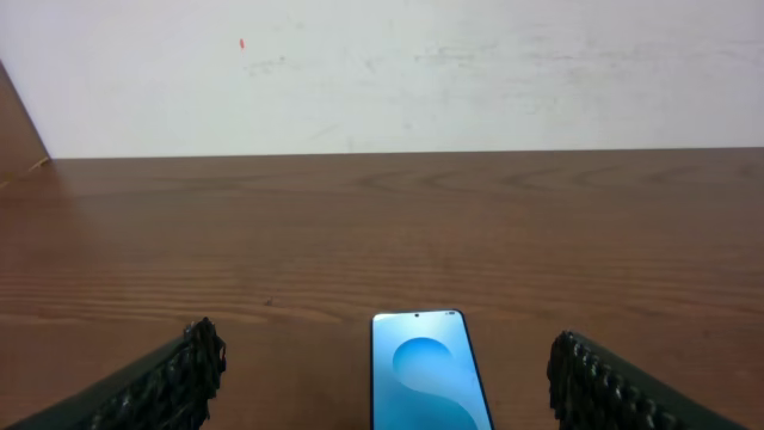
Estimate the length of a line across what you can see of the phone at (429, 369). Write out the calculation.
Physical size ≈ 7.4 cm
Opposite edges: (371, 369), (478, 369)
Size in pixels = 478 - 371 = 107 px
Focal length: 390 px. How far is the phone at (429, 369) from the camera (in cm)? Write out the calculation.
Depth = focal length × physical size / size in pixels = 390 × 7.4 / 107 = 27.0 cm
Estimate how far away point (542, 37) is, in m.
0.53
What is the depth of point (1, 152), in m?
0.55
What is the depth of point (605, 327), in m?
0.31
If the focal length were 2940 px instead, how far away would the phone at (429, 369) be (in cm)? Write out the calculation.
Depth = focal length × physical size / size in pixels = 2940 × 7.4 / 107 = 203.3 cm
